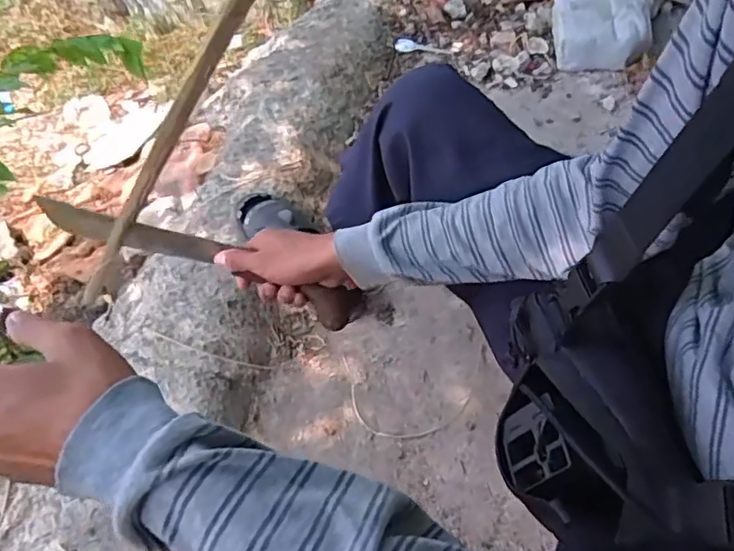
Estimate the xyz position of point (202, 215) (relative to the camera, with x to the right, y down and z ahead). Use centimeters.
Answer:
(-31.8, -11.7, 115.5)

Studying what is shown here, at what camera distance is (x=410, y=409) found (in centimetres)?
95.9

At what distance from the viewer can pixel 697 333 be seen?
0.481 m

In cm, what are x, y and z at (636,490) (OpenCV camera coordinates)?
(16.0, 12.8, 33.9)

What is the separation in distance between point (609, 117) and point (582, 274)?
42.98 inches

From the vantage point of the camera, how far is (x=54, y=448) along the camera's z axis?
30.1 cm

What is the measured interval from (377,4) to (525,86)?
48.1 centimetres

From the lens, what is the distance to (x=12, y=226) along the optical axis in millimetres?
1893

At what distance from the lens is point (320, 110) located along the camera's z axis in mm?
1341

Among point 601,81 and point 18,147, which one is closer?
point 601,81

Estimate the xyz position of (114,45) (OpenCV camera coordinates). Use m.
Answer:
(-0.503, -0.461, 1.192)

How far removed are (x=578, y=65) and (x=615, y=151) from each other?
3.823ft

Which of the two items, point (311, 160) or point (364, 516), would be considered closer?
point (364, 516)

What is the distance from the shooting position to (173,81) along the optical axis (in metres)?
2.196

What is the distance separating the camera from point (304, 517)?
0.965 feet

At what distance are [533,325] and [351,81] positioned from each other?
3.624ft

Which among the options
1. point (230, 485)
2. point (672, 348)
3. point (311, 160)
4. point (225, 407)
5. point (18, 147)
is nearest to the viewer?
point (230, 485)

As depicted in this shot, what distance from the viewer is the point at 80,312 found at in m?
1.636

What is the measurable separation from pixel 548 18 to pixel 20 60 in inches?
49.65

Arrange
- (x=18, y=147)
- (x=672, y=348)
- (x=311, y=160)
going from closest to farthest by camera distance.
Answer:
(x=672, y=348) → (x=311, y=160) → (x=18, y=147)

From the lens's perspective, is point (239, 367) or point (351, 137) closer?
point (239, 367)

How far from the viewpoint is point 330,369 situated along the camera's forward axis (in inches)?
39.96

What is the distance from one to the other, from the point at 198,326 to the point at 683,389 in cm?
75.1
